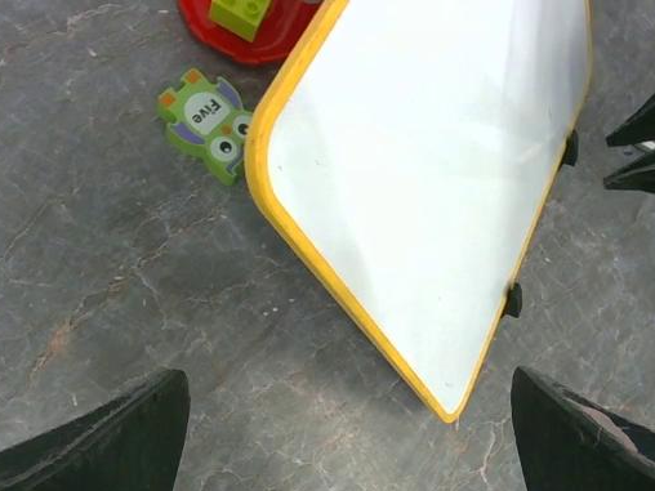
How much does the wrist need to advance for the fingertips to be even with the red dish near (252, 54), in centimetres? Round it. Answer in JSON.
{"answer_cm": 30}

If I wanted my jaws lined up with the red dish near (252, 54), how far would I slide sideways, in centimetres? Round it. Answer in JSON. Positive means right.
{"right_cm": -7}

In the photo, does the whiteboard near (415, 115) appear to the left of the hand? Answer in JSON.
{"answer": false}

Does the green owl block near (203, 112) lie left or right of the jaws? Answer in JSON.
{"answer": "left"}

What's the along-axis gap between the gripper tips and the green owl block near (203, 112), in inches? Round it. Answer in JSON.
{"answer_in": 10}

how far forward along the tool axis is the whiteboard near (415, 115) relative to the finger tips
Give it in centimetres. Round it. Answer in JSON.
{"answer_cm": 16}

